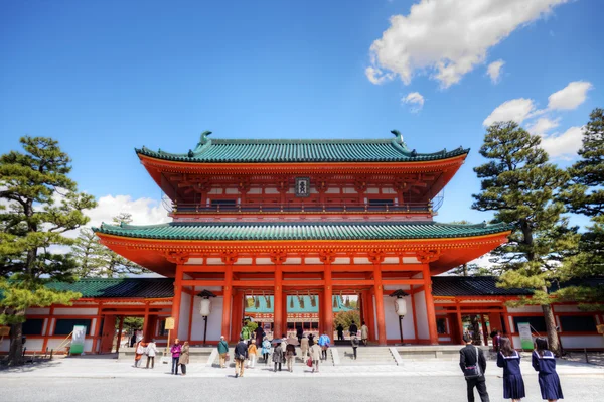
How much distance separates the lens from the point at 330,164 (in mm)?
19422

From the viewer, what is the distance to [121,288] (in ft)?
72.1

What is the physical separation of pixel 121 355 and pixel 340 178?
15.8 meters

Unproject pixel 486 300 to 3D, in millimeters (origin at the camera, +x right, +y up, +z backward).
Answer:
(11613, -6266, -20312)

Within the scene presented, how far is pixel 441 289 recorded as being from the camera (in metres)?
20.7

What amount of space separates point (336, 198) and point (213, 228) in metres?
7.86

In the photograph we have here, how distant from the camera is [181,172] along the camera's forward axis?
19859mm

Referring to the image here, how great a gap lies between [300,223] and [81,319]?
52.1 ft

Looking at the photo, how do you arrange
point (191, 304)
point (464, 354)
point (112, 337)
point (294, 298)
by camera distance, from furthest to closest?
point (294, 298) → point (112, 337) → point (191, 304) → point (464, 354)

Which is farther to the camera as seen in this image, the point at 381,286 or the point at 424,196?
the point at 424,196

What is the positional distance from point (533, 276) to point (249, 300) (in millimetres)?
38323

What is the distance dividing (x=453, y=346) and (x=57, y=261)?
20970 millimetres

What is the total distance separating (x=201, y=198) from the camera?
20.8 metres

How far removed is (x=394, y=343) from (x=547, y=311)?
375 inches

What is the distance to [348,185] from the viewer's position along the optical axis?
21.1 metres

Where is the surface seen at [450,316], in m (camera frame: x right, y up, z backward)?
(9.95, -7.76, -21.66)

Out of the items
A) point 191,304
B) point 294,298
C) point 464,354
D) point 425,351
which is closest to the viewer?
point 464,354

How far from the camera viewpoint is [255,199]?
2089cm

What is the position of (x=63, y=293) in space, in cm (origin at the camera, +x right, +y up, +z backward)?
(-1187, -462, -1611)

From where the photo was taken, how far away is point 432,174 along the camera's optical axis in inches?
806

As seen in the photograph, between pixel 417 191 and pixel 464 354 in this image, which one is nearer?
pixel 464 354

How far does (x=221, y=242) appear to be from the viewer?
16.2 meters

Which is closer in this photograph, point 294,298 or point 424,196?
point 424,196
